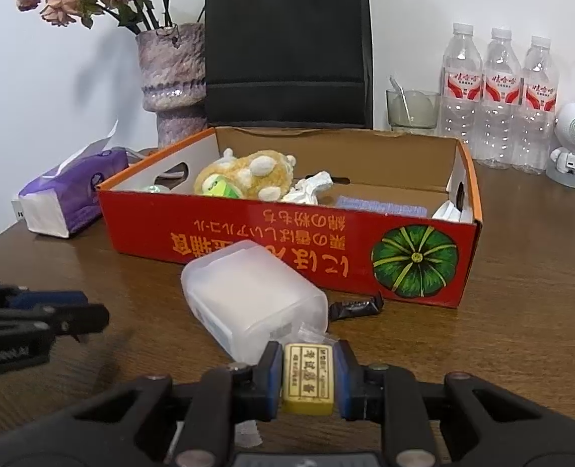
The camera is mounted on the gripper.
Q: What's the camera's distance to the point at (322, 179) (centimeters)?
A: 38.9
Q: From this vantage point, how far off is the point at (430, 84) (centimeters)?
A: 55.2
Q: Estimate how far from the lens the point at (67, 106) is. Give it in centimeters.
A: 82.7
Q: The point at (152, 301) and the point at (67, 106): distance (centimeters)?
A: 82.2
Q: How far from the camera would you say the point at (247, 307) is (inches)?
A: 8.4
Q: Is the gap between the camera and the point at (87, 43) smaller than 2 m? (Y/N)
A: Y
